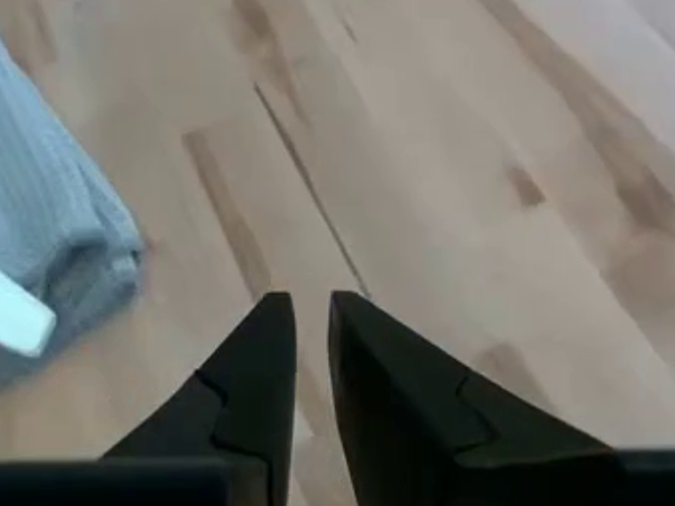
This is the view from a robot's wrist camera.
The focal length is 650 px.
The spot at pixel column 14, row 16 or the spot at pixel column 566, row 385: which one is farther away from the camera?

Farther: the spot at pixel column 14, row 16

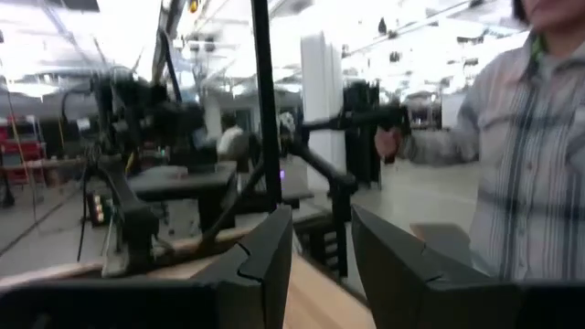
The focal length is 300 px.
The spot at pixel column 15, row 157 or the spot at pixel column 213, row 187: which one is farther away from the camera?

Farther: the spot at pixel column 15, row 157

